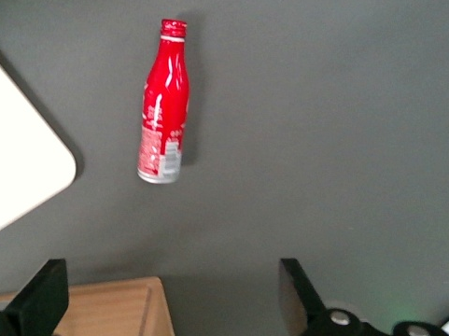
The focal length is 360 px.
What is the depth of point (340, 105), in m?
0.44
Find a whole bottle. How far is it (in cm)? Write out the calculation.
Pixel: (165, 105)
Edges: (158, 184), (173, 19)
Size in pixels = √((173 − 158)² + (184 − 19)²) = 166 px
True size ≈ 18.7 cm
Depth = focal length × true size / size in pixels = 360 × 18.7 / 166 = 40.6 cm
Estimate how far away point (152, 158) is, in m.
0.42
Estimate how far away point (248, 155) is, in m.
0.46
